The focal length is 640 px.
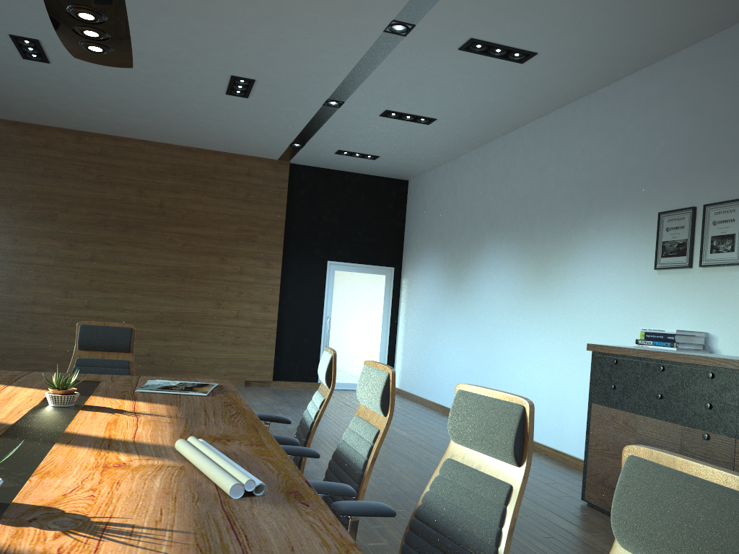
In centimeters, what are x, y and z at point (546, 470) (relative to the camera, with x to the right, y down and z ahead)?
(165, 153, 596)

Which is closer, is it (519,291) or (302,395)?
(519,291)

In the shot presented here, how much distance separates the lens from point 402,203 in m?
11.2

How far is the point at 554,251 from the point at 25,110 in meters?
7.17

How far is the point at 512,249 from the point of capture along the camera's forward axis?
767cm

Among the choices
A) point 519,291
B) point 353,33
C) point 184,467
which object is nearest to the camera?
point 184,467

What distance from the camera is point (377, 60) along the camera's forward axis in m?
6.02

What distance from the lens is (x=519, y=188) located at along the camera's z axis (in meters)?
7.62

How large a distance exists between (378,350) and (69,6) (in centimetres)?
877

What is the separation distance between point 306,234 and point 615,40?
6.33 metres

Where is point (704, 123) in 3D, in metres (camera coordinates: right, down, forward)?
(2.63, -1.43, 5.01)

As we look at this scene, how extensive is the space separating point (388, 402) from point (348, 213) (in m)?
8.51

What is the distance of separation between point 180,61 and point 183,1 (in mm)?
1378

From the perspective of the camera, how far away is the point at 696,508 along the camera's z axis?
107 centimetres

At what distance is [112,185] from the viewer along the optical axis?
31.7 ft

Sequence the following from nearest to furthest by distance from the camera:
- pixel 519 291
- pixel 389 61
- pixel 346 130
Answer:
1. pixel 389 61
2. pixel 519 291
3. pixel 346 130

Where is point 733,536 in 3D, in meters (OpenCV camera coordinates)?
(0.57, 0.36, 1.00)

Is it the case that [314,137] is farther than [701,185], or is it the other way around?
[314,137]

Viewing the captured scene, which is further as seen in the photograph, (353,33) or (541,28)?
(353,33)

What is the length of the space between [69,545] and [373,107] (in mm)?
6712

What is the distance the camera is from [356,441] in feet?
9.08

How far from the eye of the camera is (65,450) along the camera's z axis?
2.15 m

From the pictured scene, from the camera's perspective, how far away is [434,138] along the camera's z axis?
8459mm
